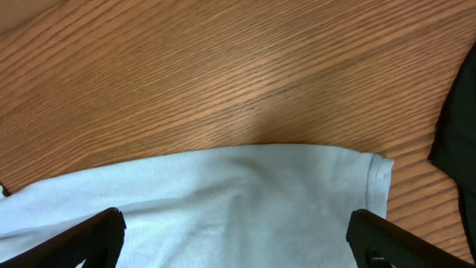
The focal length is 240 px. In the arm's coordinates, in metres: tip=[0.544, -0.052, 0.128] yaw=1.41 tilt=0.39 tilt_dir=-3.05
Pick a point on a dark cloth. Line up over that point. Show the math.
Dark cloth: at (451, 157)
Where the gripper would land: (250, 163)
Error right in the image ≈ 0.163 m
Error up in the image ≈ 0.010 m
Image right, in the arm's axes = (cos(yaw), sin(yaw)) = (cos(1.41), sin(1.41)) = (0.160, 0.987)
Image up, in the arm's axes = (-sin(yaw), cos(yaw)) = (-0.987, 0.160)
Move = error right · image right + error up · image up = 0.163 · (0.160, 0.987) + 0.010 · (-0.987, 0.160) = (0.016, 0.162) m
Goal = tip + move = (0.544, -0.052) + (0.016, 0.162) = (0.560, 0.110) m
Distance to move = √(0.016² + 0.162²) = 0.163 m
Lined up before moving (within 0.02 m)? 0.163 ≥ 0.02, so no
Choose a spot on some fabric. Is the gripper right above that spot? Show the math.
Fabric: at (242, 205)
Where the gripper would land: (250, 163)
Error right in the image ≈ -0.008 m
Error up in the image ≈ -0.040 m
Image right, in the arm's axes = (cos(yaw), sin(yaw)) = (cos(1.41), sin(1.41)) = (0.160, 0.987)
Image up, in the arm's axes = (-sin(yaw), cos(yaw)) = (-0.987, 0.160)
Move = error right · image right + error up · image up = -0.008 · (0.160, 0.987) + (-0.040) · (-0.987, 0.160) = (0.038, -0.014) m
Goal = tip + move = (0.544, -0.052) + (0.038, -0.014) = (0.582, -0.066) m
Distance to move = √(0.038² + (-0.014)²) = 0.040 m
Lined up (within 0.02 m)? 0.040 ≥ 0.02, so no
